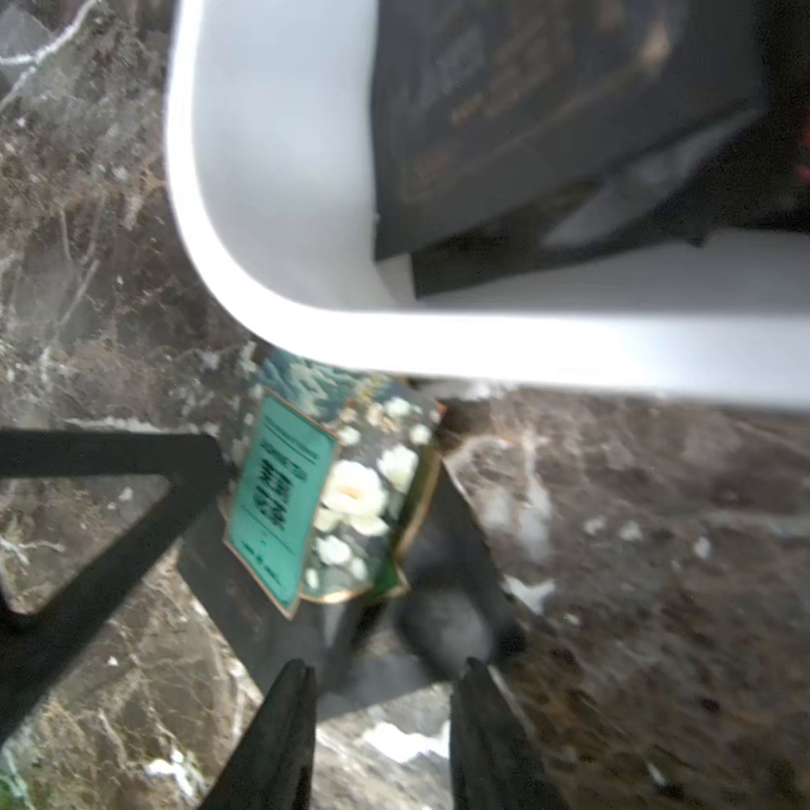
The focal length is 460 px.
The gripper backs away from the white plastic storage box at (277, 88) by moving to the right.
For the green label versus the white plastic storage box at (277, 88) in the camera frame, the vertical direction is down.
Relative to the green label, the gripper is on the right.
